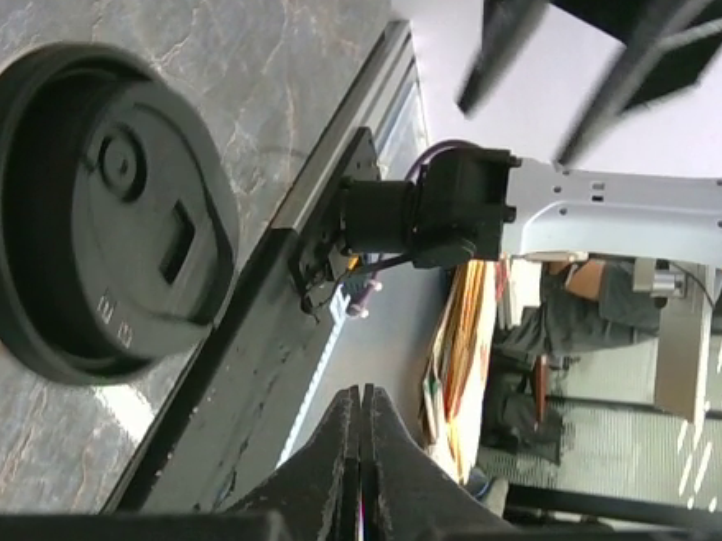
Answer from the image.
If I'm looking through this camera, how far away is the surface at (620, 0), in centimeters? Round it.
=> 21 centimeters
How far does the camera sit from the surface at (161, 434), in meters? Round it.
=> 0.35 meters
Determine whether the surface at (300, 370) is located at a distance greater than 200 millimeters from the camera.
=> yes
